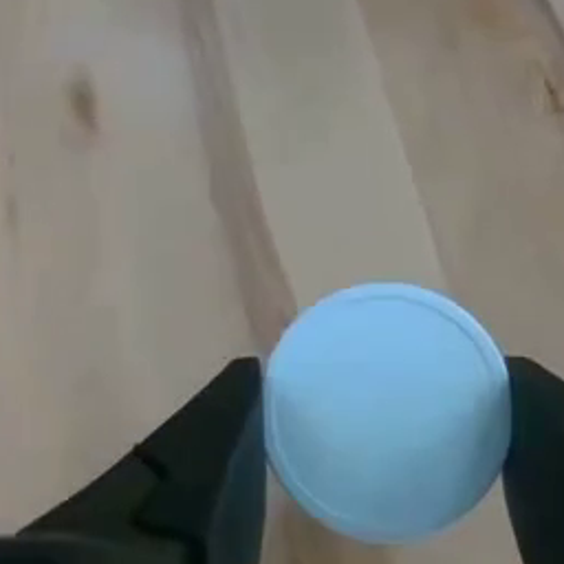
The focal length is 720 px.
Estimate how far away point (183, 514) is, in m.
0.062
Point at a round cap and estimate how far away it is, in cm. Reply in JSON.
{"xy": [388, 375], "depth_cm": 10.2}
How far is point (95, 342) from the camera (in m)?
0.204
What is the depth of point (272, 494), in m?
0.185
